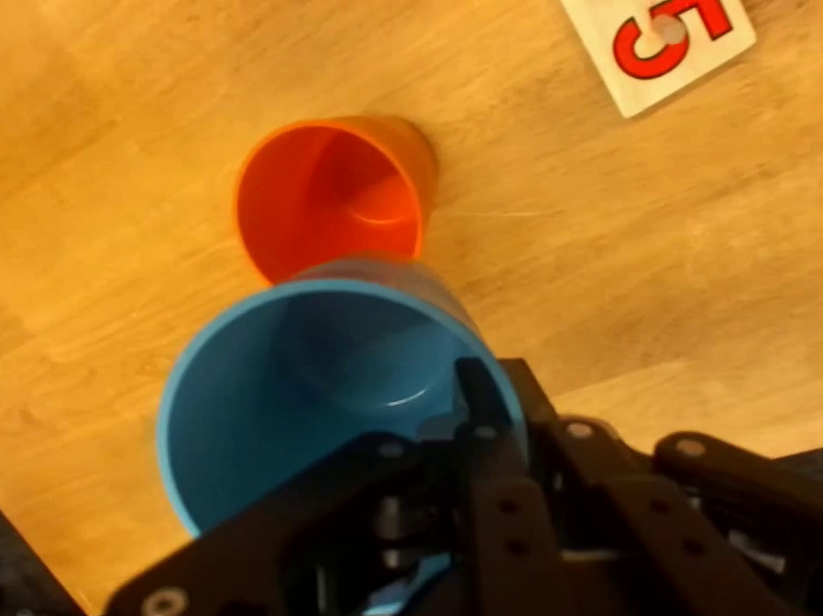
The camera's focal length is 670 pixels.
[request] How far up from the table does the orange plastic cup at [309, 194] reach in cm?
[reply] 8
